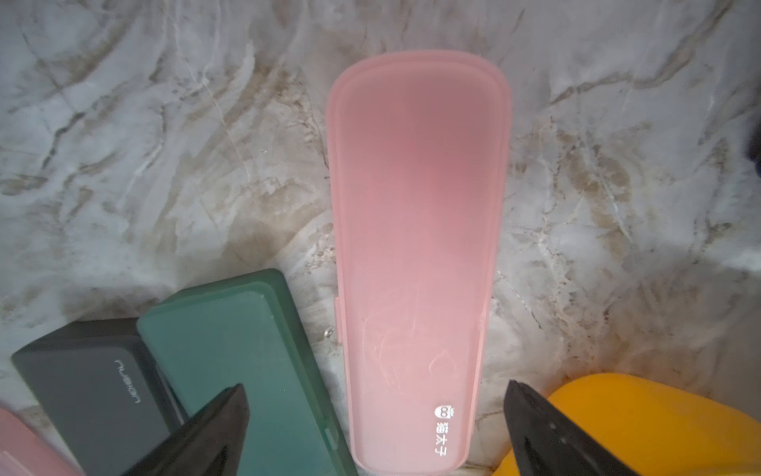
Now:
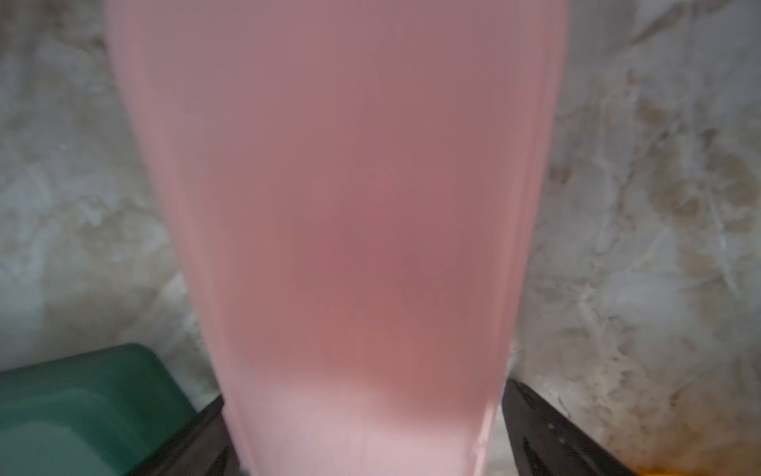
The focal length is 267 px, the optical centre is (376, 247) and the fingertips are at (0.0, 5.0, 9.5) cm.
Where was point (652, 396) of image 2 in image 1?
[592, 312]
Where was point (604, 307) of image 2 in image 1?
[553, 247]
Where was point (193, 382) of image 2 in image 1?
[303, 296]
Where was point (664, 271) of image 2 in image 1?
[585, 224]
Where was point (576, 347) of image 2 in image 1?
[539, 274]
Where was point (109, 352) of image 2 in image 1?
[260, 272]
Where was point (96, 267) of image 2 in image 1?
[264, 218]
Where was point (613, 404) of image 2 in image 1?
[567, 317]
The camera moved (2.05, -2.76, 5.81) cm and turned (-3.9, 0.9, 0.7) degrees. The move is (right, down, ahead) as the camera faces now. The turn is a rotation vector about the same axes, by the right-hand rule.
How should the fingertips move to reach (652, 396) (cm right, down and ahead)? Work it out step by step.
Same point in image 1: (592, 312)
Lens distortion: small
Without the rotation = (592, 312) rotated by (3.9, -0.9, -0.7) degrees = (583, 290)
Shift in y = 290 − 396 = -106 px
Pixels from centre = 290 − 247 = 43 px
Depth = (focal length × move down − pixels from centre × move ahead) ÷ shift = (267 × (-2.76) − 43 × 5.81) ÷ (-106) = (-736.92 − 249.83) ÷ (-106) = -986.75 ÷ (-106) = 9.3 cm
Right of the camera ≈ 9.7 cm
Down from the camera ≈ 4.9 cm
Offset = (right, down, depth) − fingertips = (9.7, 4.9, 9.3) − (0.0, 5.0, 9.5) = (9.7, -0.1, -0.2) cm
Would the fingertips close on that exact spot? no
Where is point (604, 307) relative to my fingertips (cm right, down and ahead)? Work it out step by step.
Same point in image 1: (553, 247)
Lens distortion: small
Without the rotation = (553, 247) rotated by (3.9, -0.9, -0.7) degrees = (547, 227)
Shift in y = 227 − 307 = -80 px
Pixels from centre = 227 − 247 = -20 px
Depth = (focal length × move down − pixels from centre × move ahead) ÷ shift = (267 × (-2.76) − (-20) × 5.81) ÷ (-80) = (-736.92 − (-116.2)) ÷ (-80) = -620.72 ÷ (-80) = 7.8 cm
Right of the camera ≈ 6.7 cm
Down from the camera ≈ 1.6 cm
Offset = (right, down, depth) − fingertips = (6.7, 1.6, 7.8) − (0.0, 5.0, 9.5) = (6.7, -3.4, -1.7) cm
Would the fingertips close on that exact spot? no
